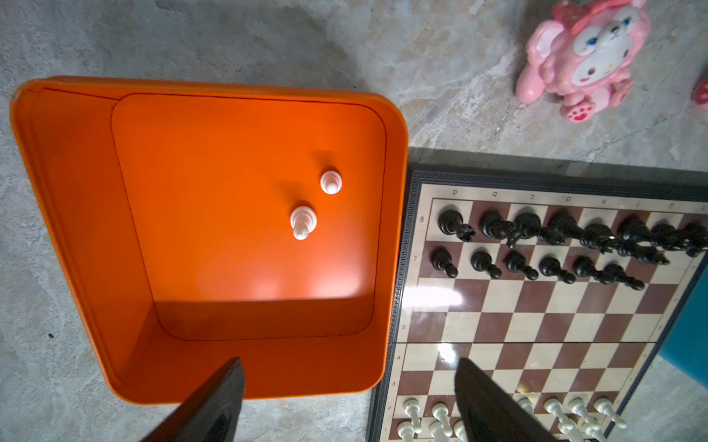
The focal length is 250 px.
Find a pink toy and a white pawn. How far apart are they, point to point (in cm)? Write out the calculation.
Pink toy: at (583, 46), depth ≈ 13.8 cm
White pawn: at (603, 406), depth ≈ 26.5 cm
Offset across the image ≈ 30.7 cm
Depth offset = 26.5 − 13.8 = 12.7 cm
Straight-line distance = √(offset across the image² + depth offset²) = √(30.7² + 12.7²) = 33.2 cm
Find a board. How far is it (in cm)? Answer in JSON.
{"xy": [561, 341], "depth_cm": 23.8}
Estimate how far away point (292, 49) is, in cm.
15.9
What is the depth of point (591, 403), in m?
0.27
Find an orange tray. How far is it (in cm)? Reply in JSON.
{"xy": [173, 172], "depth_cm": 17.3}
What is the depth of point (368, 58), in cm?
16.4
